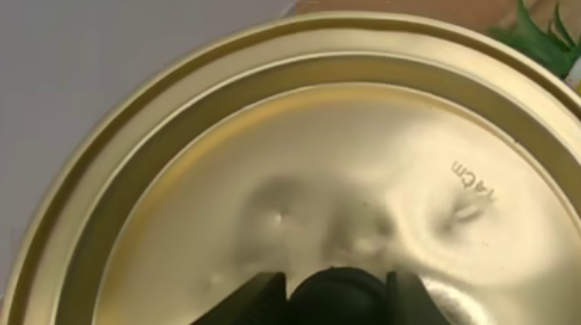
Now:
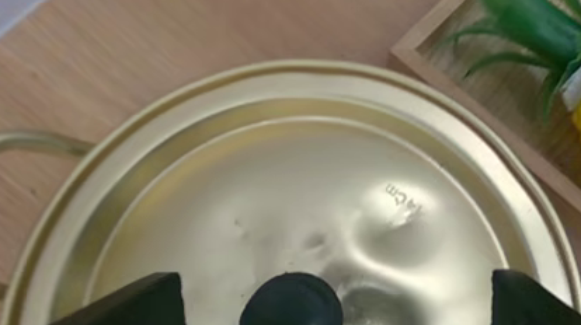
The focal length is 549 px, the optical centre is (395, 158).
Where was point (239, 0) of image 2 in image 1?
hidden
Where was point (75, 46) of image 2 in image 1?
hidden
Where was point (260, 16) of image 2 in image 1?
hidden
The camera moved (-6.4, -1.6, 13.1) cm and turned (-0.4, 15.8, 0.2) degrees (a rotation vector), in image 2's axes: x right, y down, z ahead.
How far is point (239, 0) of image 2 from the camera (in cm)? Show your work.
Match in image 1: hidden, so can't triangulate
Depth ≈ 26.9 cm
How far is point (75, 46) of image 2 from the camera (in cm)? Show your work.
Match in image 1: hidden, so can't triangulate
Depth ≈ 25.8 cm
